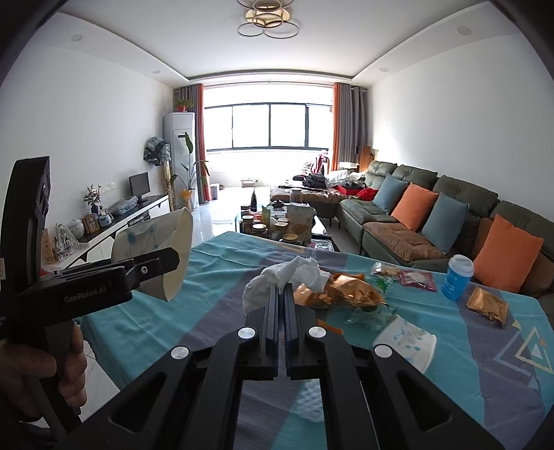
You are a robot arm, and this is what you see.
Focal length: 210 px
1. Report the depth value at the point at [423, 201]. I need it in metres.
1.45 meters
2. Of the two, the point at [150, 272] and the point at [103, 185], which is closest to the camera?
the point at [150, 272]
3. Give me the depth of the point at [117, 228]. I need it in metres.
1.67 meters
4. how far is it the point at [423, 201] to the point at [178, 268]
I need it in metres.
1.86 meters
